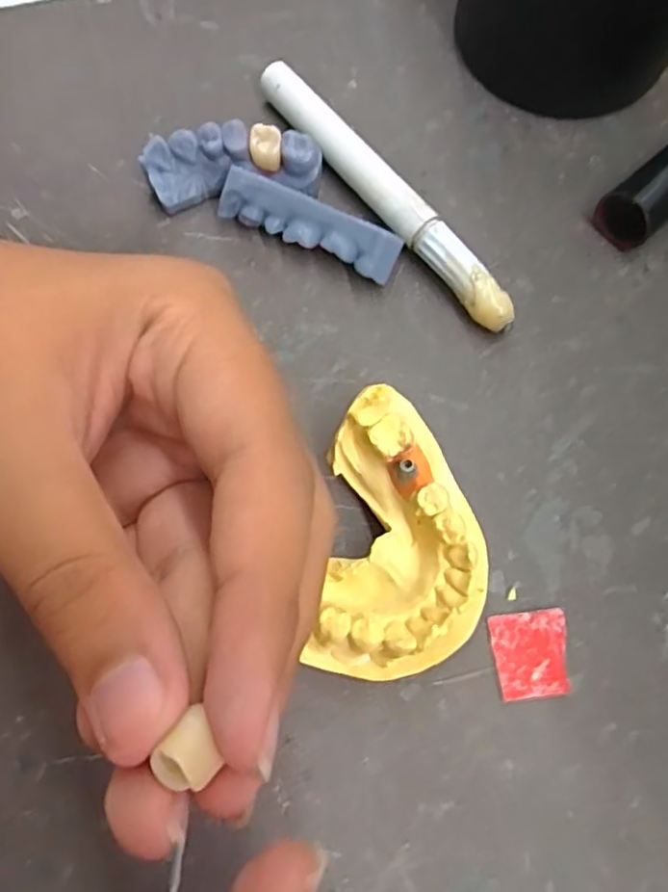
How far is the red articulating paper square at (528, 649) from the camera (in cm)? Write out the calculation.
Edge pixels: (525, 612), (535, 699)
Actual size across the view ≈ 2.2 cm
Size in the image = √((535 − 525)² + (699 − 612)²) = 88 px
Focal length ≈ 630 px
Distance from the camera = focal length × actual size ÷ size in the image = 630 × 2.2 ÷ 88 = 15.8 cm
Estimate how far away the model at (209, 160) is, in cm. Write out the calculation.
Edge pixels: (143, 172), (320, 152)
Actual size across the view ≈ 5.2 cm
Size in the image = √((320 − 143)² + (172 − 152)²) = 178 px
Distance from the camera = focal length × actual size ÷ size in the image = 630 × 5.2 ÷ 178 = 18.4 cm
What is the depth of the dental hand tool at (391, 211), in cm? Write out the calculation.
Edge pixels: (267, 67), (509, 324)
Actual size across the view ≈ 10.4 cm
Size in the image = √((509 − 267)² + (324 − 67)²) = 353 px
Distance from the camera = focal length × actual size ÷ size in the image = 630 × 10.4 ÷ 353 = 18.6 cm
